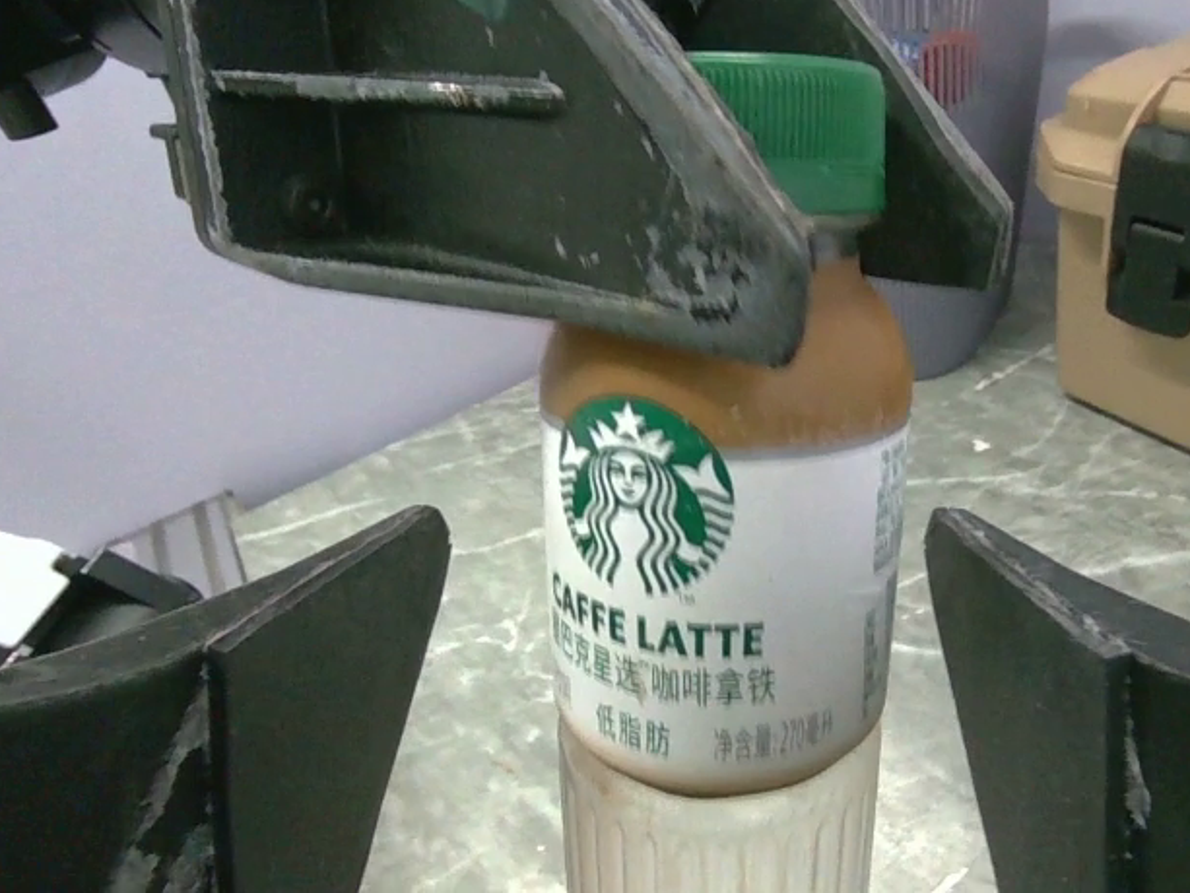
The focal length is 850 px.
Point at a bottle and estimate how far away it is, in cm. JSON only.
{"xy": [725, 464], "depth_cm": 9.7}
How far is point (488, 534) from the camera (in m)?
0.56
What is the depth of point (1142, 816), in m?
0.07
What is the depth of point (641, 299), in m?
0.09
